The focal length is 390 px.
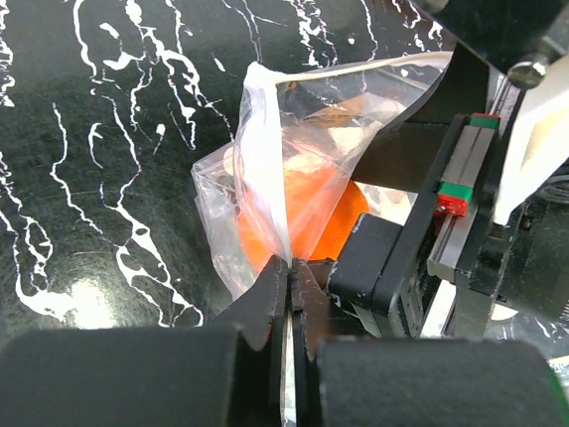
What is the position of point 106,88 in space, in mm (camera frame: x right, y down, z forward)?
(-109, -77, 242)

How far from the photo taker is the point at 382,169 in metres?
0.179

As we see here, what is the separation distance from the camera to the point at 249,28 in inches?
10.59

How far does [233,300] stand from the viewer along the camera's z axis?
0.101 meters

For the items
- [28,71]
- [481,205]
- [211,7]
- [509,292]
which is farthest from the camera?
[211,7]

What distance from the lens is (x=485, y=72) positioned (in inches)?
5.30

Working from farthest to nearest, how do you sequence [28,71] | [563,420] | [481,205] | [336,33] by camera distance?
[336,33] > [28,71] > [481,205] > [563,420]

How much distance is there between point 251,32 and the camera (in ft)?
0.883

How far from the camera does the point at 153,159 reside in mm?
246

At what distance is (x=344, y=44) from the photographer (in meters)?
0.288

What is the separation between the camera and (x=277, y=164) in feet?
0.448

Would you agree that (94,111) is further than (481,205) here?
Yes

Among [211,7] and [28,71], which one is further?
[211,7]

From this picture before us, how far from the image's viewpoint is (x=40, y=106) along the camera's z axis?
0.758 ft

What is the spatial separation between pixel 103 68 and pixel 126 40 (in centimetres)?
2.3

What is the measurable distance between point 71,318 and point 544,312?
9.28 inches

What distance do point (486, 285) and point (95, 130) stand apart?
229mm

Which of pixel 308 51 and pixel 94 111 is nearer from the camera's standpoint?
pixel 94 111

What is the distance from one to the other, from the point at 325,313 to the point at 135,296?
0.583 feet

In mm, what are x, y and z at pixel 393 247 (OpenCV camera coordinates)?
(26, 8, 90)

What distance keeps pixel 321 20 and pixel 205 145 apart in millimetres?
129

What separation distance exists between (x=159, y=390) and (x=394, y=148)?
155 mm

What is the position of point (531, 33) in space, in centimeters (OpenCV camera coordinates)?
(4.1, -3.0, 6.2)
